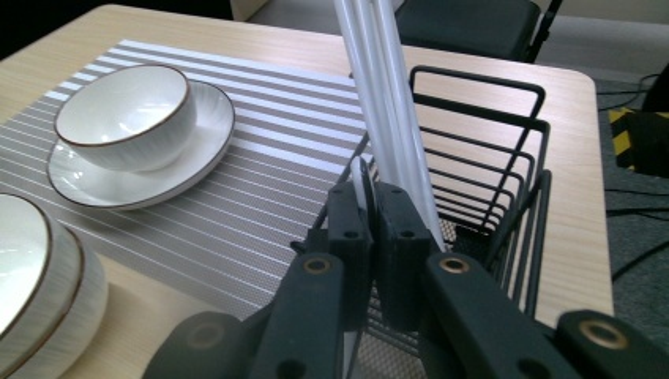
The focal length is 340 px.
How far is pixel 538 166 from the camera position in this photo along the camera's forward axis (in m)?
0.154

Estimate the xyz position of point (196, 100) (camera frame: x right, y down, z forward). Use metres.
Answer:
(-0.158, -0.101, 0.393)

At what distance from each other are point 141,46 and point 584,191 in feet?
1.971

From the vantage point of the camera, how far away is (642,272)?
0.913 metres

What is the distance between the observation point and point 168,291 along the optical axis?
0.267 meters

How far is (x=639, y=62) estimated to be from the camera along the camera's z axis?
1442mm

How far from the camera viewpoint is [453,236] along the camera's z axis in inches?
10.33

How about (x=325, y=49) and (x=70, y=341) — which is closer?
(x=70, y=341)

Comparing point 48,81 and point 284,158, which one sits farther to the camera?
point 48,81

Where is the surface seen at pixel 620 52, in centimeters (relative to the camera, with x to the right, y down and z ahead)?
(123.0, -58.0, 145.7)

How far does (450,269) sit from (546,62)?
70.66 inches

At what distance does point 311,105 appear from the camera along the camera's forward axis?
0.399m

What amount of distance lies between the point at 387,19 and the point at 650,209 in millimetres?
1257

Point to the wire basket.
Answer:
(505, 149)

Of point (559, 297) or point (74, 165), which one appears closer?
point (559, 297)

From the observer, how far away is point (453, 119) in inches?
14.40

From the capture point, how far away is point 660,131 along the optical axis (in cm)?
116.3

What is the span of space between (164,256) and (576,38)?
6.077 ft

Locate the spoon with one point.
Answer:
(363, 185)
